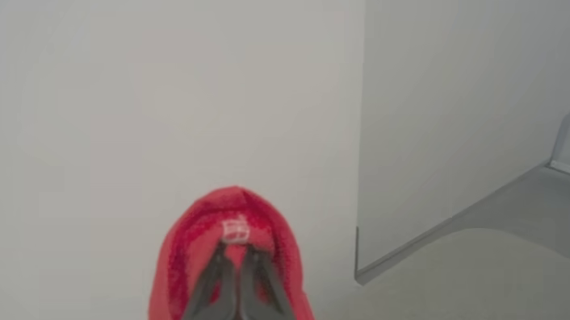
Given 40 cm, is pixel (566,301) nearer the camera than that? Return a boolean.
False
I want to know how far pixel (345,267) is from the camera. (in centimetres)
73 cm
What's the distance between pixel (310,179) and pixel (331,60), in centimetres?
17 cm
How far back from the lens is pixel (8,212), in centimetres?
35 cm
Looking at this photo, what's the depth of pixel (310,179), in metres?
0.59 m
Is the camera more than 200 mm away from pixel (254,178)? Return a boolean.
True
